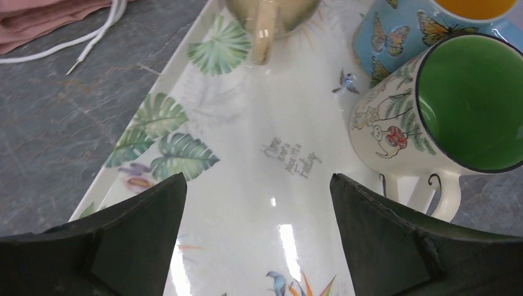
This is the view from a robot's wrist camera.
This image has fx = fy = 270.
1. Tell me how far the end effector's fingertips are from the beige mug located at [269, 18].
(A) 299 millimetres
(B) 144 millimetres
(B) 144 millimetres
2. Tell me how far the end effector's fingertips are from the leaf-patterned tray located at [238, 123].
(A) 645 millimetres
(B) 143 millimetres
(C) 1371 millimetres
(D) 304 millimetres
(B) 143 millimetres
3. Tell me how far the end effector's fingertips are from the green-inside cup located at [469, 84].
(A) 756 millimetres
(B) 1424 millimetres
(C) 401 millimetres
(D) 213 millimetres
(D) 213 millimetres
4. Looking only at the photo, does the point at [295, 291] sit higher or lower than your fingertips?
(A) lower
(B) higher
(A) lower
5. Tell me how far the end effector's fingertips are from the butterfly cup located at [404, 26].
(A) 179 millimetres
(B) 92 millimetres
(A) 179 millimetres
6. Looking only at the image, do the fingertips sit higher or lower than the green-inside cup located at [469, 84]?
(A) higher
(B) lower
(B) lower
